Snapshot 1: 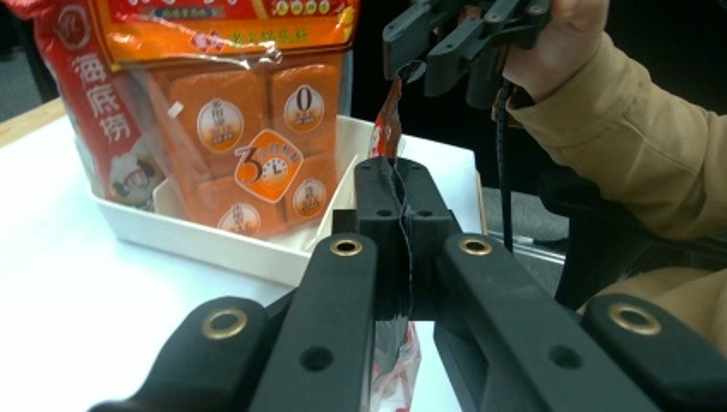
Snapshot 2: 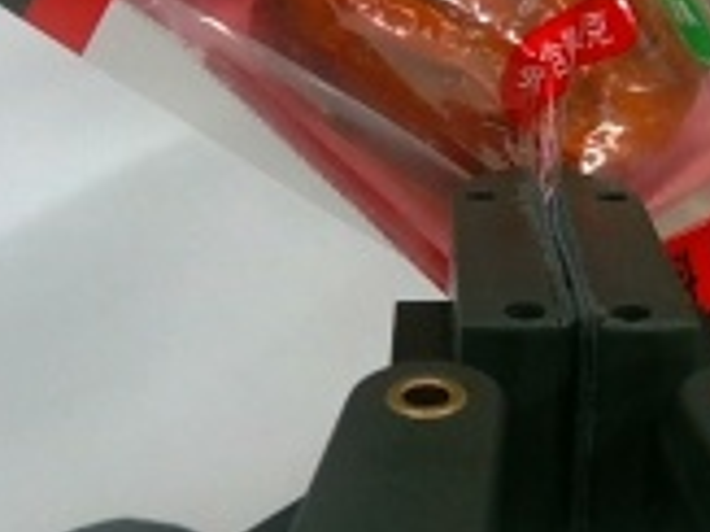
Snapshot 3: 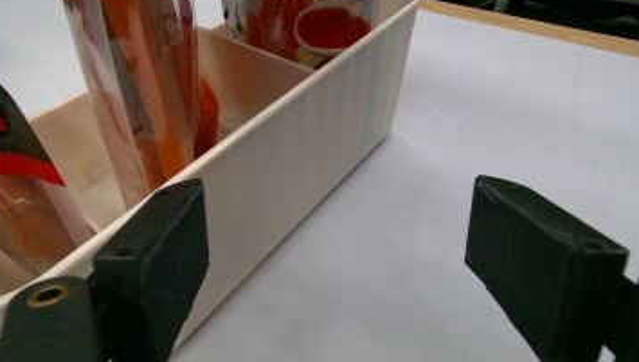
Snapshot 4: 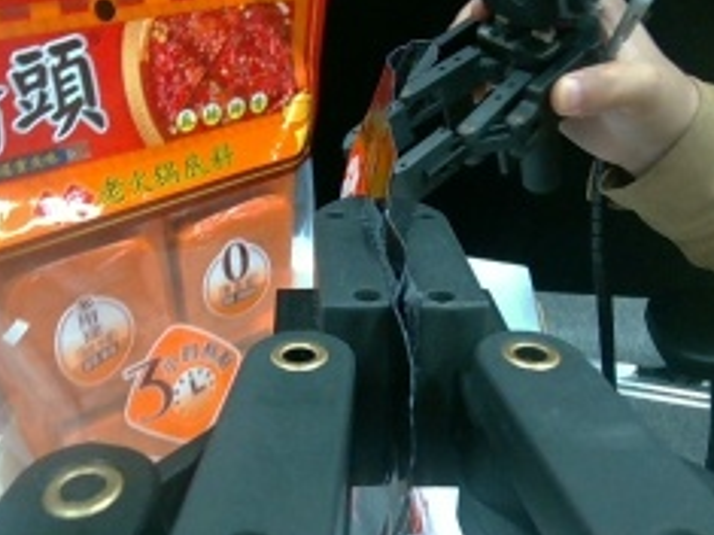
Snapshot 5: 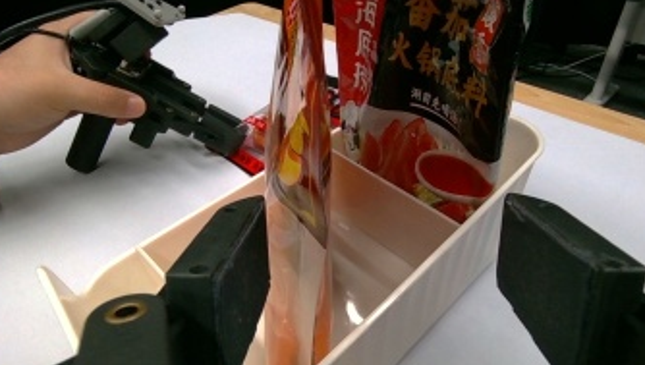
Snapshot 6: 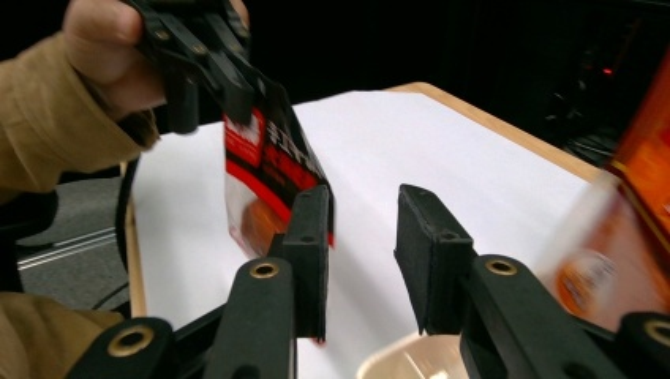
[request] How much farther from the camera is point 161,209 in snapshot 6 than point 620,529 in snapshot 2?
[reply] 311 mm
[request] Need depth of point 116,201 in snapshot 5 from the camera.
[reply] 355 mm
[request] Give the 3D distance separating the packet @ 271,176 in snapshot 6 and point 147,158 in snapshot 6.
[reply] 371 mm
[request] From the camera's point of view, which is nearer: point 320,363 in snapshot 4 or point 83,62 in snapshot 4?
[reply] point 320,363 in snapshot 4
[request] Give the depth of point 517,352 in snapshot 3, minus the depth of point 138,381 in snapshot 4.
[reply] -105 mm
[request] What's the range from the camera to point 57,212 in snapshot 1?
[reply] 327 mm
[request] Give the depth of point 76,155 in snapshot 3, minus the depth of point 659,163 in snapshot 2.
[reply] 97 mm
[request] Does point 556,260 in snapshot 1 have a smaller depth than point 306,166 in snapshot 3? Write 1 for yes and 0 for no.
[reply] 0
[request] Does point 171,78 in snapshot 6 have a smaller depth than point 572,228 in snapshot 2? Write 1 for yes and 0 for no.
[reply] 0
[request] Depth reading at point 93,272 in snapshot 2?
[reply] 301 mm
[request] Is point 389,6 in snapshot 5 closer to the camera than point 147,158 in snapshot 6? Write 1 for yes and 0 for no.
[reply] 1
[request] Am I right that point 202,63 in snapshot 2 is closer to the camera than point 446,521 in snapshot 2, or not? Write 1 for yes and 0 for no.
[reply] 0
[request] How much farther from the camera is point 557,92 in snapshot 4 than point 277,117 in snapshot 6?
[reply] 146 mm
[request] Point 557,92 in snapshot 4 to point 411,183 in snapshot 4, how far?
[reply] 80 mm
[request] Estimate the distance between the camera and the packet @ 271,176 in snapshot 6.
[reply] 183 mm
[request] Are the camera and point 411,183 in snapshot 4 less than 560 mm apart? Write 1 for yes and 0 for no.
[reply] 1
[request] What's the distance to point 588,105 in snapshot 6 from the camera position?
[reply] 1763 mm
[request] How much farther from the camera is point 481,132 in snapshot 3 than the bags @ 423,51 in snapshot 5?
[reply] 53 mm
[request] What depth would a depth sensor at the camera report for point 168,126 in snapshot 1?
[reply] 240 mm
